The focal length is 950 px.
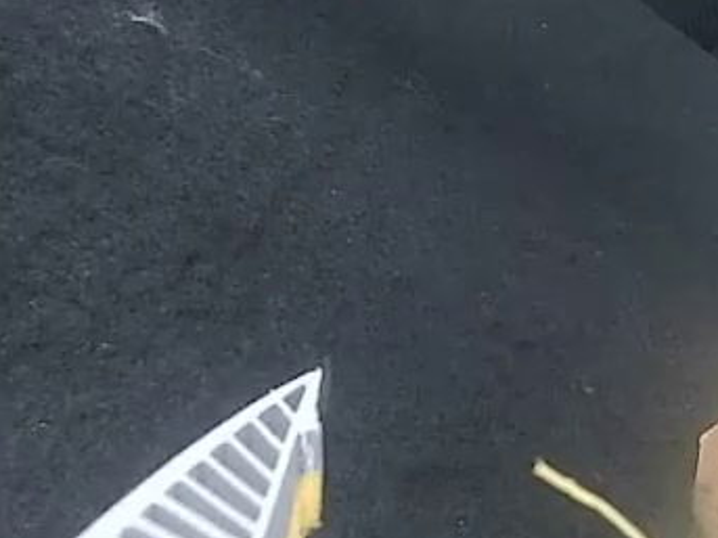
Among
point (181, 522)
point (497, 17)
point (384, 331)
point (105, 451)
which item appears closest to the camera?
point (181, 522)

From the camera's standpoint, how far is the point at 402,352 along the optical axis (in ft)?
0.812

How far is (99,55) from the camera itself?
0.858ft

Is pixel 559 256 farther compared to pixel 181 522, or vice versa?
pixel 559 256

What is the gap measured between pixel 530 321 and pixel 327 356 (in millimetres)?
67

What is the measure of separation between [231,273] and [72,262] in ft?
0.122

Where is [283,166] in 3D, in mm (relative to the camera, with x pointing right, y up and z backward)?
(-21, 29, -267)

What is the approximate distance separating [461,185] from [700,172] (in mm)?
115

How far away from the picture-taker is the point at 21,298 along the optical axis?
214mm

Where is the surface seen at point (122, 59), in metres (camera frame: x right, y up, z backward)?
(-0.064, 0.057, -0.264)

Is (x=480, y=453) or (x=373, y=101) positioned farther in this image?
(x=373, y=101)

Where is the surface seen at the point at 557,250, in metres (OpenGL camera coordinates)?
(0.062, 0.006, -0.294)

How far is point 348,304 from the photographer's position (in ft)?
0.818

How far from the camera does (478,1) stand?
35.4 centimetres

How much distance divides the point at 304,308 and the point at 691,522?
0.392 ft

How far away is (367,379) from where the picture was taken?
239 millimetres

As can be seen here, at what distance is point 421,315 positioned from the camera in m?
0.257

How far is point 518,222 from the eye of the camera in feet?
0.964

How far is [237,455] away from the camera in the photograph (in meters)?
0.115

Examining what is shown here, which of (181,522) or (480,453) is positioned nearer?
(181,522)

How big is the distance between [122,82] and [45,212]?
0.049 m

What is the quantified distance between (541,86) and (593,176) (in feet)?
0.135

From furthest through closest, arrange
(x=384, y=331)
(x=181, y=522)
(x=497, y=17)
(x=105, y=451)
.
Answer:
(x=497, y=17) > (x=384, y=331) > (x=105, y=451) > (x=181, y=522)
